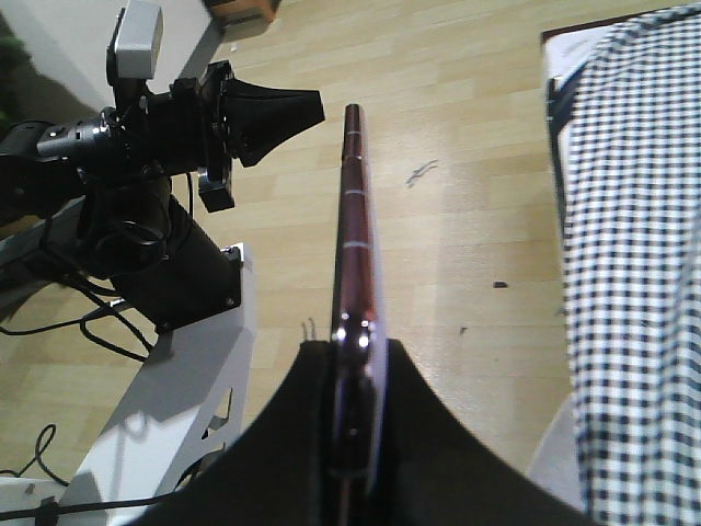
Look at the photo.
Comparing pixel (29, 199) with the phone seen at (356, 209), the nearer to the camera is the phone seen at (356, 209).
The camera sees pixel (196, 459) at a depth of 447 millimeters.
Along the camera's viewing axis, pixel (513, 448) is 1142 millimeters out.
The straight-line distance between pixel (513, 448) and the phone seen at (356, 209) is 1150 millimeters.
From the lens, pixel (300, 30) is about 2662 millimeters away.
The range from the camera to pixel (651, 299) is 671 millimeters.
